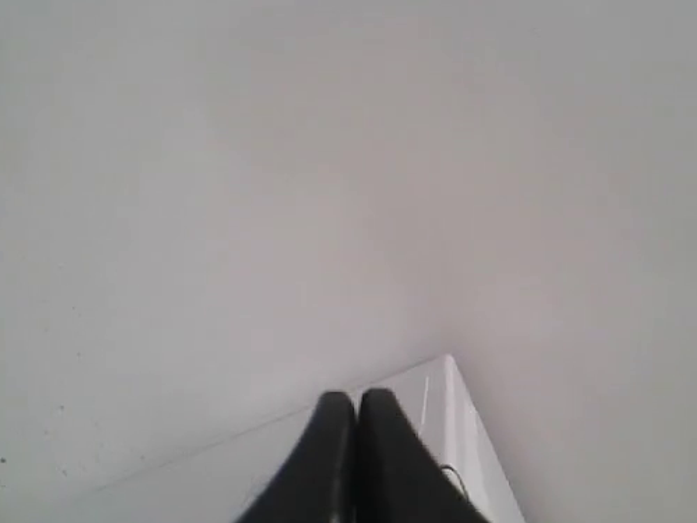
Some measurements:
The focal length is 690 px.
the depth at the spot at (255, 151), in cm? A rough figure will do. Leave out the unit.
66
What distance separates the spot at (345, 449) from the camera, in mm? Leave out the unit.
94
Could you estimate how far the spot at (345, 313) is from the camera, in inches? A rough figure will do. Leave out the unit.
27
